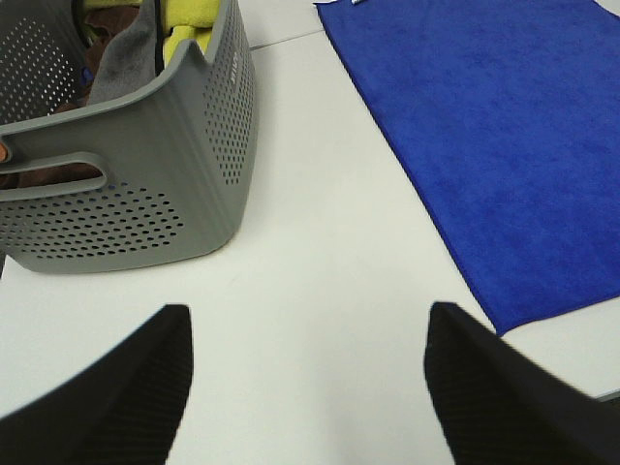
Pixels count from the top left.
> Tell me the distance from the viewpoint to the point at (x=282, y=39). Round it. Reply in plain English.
The z-distance from the camera to the point at (x=282, y=39) is 69 cm.
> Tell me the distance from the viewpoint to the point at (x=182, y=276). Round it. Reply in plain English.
The z-distance from the camera to the point at (x=182, y=276) is 45 cm.
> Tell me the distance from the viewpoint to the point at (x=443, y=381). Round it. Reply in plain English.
The z-distance from the camera to the point at (x=443, y=381) is 11 cm.
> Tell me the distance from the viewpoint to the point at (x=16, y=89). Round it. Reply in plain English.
The z-distance from the camera to the point at (x=16, y=89) is 53 cm.
